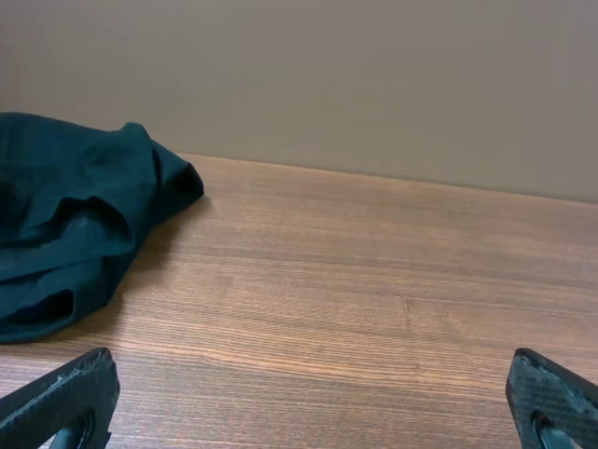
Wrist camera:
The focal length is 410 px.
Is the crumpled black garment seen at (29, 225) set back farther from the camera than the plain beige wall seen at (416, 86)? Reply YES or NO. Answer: NO.
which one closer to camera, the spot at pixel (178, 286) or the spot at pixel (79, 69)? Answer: The spot at pixel (178, 286).
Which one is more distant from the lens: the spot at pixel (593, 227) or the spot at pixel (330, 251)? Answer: The spot at pixel (593, 227).
